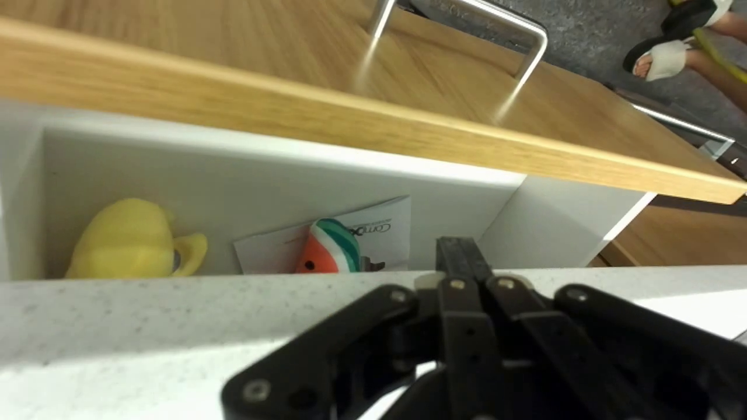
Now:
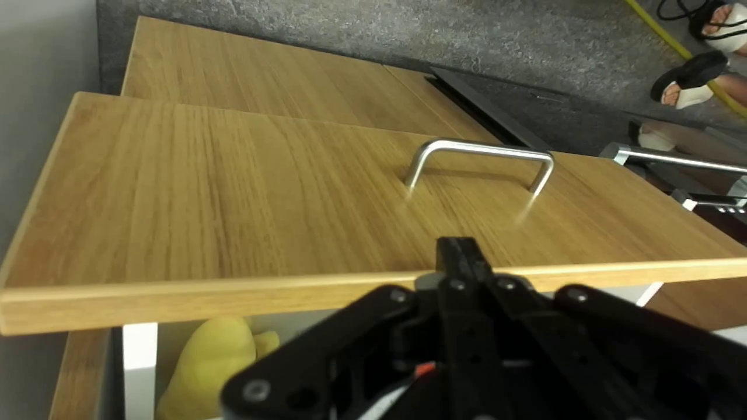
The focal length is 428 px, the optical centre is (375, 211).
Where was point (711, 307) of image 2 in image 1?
[676, 249]
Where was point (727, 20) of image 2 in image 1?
out of view
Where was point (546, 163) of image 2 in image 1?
[538, 41]
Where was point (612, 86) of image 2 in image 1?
[588, 50]
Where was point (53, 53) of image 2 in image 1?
out of view
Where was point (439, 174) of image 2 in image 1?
[411, 38]
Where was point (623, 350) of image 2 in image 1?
on the gripper
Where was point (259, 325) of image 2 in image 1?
[185, 225]
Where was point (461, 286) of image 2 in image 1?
on the gripper
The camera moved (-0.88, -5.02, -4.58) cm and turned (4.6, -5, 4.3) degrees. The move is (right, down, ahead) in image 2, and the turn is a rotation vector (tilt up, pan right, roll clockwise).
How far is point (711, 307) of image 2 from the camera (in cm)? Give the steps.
Same point in image 1: (676, 249)
Lens distortion: small
With the camera's turn undone = (676, 249) rotated by (-4.6, 5, -4.3) degrees = (742, 262)
Disparity in y = 262 - 307 = -45 px
Pixels from centre = 262 - 211 = 51 px
Depth = (focal length * move down - pixels from centre * move ahead) / disparity = (428 * (-5.02) - 51 * (-4.58)) / (-45) = (-2148.56 - (-233.58)) / (-45) = -1914.98 / (-45) = 42.6 cm
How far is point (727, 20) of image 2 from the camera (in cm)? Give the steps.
Same point in image 1: out of view, so can't triangulate
Depth: about 113.3 cm
